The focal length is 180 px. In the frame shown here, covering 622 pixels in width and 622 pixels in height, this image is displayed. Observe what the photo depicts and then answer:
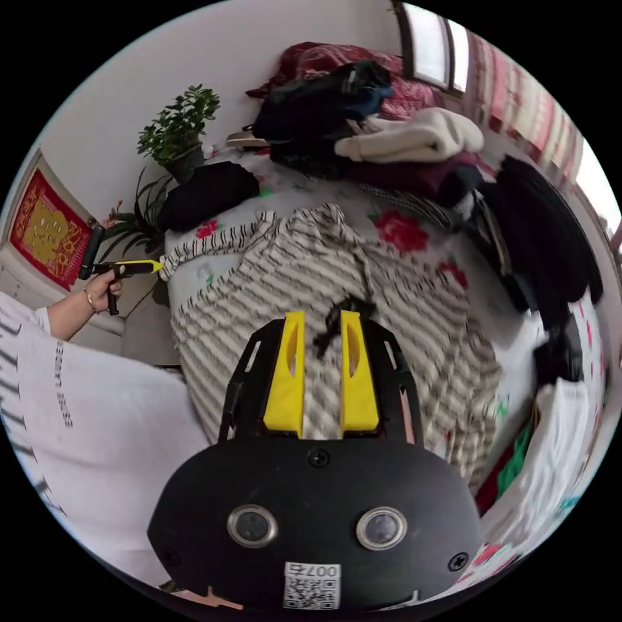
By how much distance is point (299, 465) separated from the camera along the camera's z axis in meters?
0.042

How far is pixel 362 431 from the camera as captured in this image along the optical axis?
57 millimetres

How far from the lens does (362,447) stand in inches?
1.77

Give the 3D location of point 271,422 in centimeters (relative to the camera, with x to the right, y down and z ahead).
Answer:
(-1.4, 3.9, 5.9)

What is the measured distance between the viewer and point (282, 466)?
4.1 centimetres

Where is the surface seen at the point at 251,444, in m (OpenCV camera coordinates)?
(-0.018, 0.040, 0.047)

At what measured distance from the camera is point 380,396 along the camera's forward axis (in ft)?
0.213

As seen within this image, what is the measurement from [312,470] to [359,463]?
0.014 m

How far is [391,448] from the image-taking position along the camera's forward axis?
0.143ft

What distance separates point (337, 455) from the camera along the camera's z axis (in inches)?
1.71

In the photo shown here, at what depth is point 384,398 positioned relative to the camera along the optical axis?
64mm

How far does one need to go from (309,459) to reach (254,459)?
0.054ft

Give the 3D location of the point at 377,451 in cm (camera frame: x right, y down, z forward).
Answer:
(2.0, 4.0, 4.3)

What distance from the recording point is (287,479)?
0.125 ft
